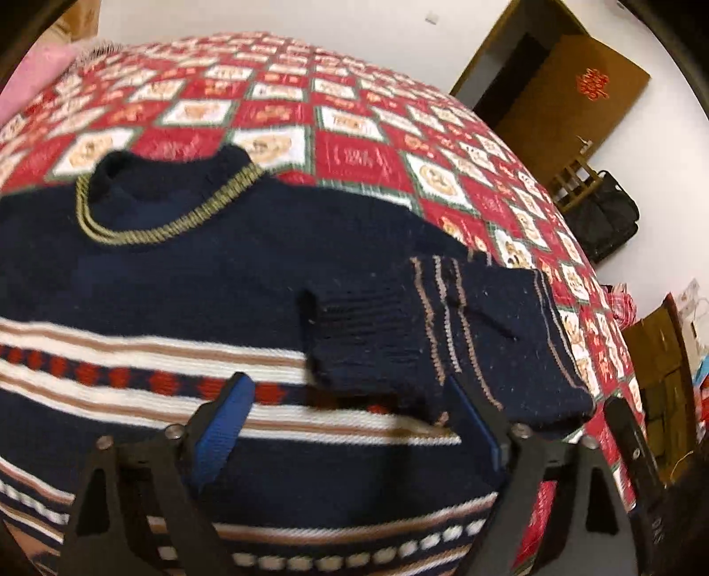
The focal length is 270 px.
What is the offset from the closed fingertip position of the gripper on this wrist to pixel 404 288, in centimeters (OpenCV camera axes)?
(3.3, -4.3, 2.0)

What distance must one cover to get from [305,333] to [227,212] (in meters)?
0.088

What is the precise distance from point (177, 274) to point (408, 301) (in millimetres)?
129

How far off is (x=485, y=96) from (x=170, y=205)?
4.324 m

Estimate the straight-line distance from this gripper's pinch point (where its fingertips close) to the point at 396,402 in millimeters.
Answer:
31

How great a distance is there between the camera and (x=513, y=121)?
5.734ft

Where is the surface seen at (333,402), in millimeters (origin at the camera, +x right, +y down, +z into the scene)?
(-6, 48, 123)

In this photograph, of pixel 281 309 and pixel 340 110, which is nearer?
pixel 281 309

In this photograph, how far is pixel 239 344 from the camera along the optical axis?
0.123 meters

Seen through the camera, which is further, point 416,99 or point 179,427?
point 416,99

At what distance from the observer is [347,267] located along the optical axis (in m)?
0.154

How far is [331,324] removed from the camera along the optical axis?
0.131 meters

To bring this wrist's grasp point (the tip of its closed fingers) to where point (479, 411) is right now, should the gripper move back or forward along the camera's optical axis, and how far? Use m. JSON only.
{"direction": "back", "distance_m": 0.051}

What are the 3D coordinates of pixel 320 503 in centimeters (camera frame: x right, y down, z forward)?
(-1.2, 9.0, 9.7)

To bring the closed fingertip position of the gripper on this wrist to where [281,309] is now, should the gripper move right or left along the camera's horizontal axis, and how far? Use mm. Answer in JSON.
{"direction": "left", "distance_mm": 33}

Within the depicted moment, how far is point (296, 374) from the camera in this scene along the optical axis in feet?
0.409

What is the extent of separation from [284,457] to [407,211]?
17.6 centimetres

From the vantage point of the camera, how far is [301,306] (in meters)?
0.141

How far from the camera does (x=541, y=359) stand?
18.1 centimetres

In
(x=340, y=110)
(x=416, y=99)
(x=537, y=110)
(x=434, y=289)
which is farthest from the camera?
(x=537, y=110)

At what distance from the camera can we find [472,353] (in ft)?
0.520

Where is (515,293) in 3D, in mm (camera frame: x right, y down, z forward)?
(145, -8, 201)

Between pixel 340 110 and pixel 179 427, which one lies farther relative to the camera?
pixel 340 110

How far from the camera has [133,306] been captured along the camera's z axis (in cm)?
10.9

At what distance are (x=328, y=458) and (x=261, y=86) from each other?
0.458 metres

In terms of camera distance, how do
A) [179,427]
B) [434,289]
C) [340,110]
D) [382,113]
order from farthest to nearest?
[382,113], [340,110], [434,289], [179,427]

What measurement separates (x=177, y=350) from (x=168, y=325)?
13 mm
